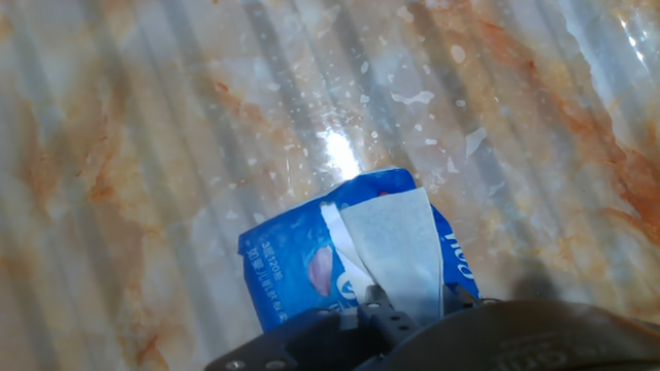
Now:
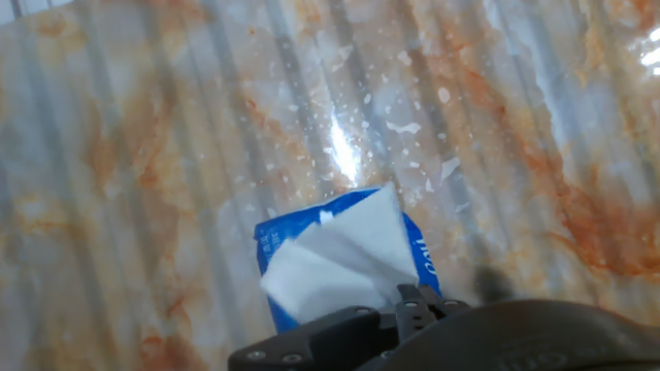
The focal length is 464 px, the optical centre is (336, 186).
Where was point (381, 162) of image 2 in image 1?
[389, 143]
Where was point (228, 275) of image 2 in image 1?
[211, 303]
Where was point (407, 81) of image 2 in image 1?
[411, 42]
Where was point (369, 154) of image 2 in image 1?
[374, 134]
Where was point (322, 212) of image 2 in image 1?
[323, 206]
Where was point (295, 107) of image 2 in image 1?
[276, 86]
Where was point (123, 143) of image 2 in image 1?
[66, 151]
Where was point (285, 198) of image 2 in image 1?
[274, 198]
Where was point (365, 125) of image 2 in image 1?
[365, 99]
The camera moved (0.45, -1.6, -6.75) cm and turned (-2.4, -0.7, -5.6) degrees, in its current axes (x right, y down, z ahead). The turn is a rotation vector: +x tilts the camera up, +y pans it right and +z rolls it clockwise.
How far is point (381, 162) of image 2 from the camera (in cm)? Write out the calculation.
In image 1: (389, 143)
Lens distortion: small
With the camera's turn undone = (389, 143) rotated by (2.4, 0.7, 5.6) degrees = (400, 129)
Parallax in y = 129 - 162 = -33 px
Pixels from centre = 129 - 186 = -57 px
Depth = (focal length · move down - pixels from centre · move ahead) / parallax = (464 · (-1.6) - (-57) · (-6.75)) / (-33) = (-742.4 - 384.75) / (-33) = -1127.15 / (-33) = 34.2 cm
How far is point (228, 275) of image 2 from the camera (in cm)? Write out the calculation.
In image 1: (211, 303)
Lens distortion: small
With the camera's turn undone = (211, 303) rotated by (2.4, 0.7, 5.6) degrees = (208, 270)
Parallax in x = 208 - 228 = -20 px
Pixels from centre = 208 - 336 = -128 px
Depth = (focal length · move right - pixels from centre · move ahead) / parallax = (464 · 0.45 - (-128) · (-6.75)) / (-20) = (208.8 - 864) / (-20) = -655.2 / (-20) = 32.8 cm
